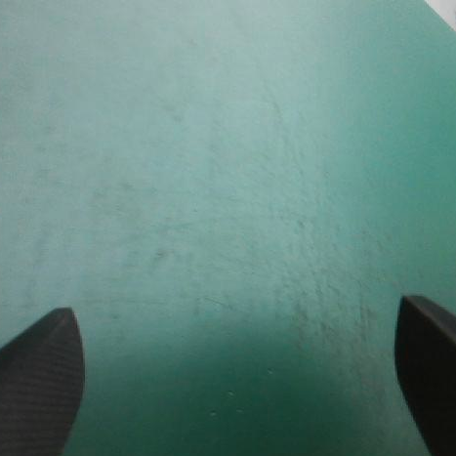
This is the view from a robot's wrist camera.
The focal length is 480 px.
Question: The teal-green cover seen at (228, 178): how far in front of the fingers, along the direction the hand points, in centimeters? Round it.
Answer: The axial distance from the jaws to the teal-green cover seen at (228, 178) is 17 centimeters.

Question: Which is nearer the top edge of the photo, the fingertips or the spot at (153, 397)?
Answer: The fingertips are nearer the top of the photo than the spot at (153, 397).

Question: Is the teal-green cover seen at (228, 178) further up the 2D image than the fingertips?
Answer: Yes.

